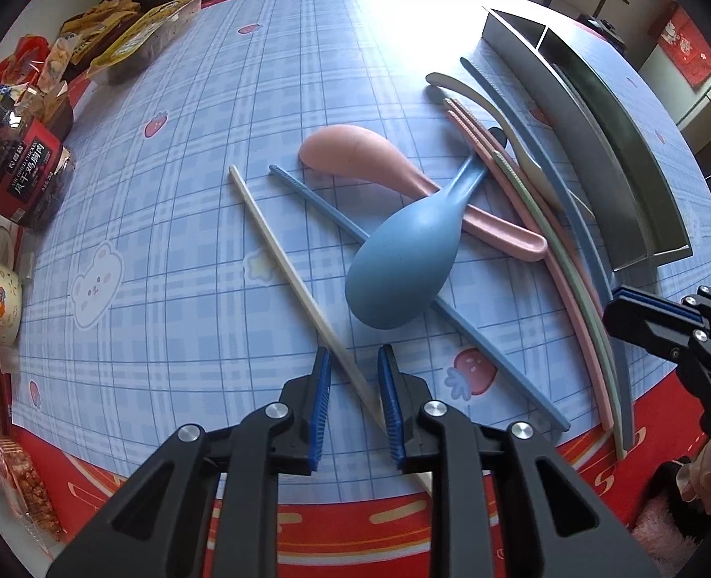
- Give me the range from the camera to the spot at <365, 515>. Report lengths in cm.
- Approximately 11.2 centimetres.
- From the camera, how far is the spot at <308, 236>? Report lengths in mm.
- Roughly 143 millimetres from the viewpoint.
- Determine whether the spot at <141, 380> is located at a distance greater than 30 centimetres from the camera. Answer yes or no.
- no
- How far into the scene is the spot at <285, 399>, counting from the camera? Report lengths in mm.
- Depth: 87 millimetres.
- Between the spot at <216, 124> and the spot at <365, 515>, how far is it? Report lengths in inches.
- About 10.2 inches apart.
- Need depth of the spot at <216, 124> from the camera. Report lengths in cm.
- It's about 16.4 centimetres away.
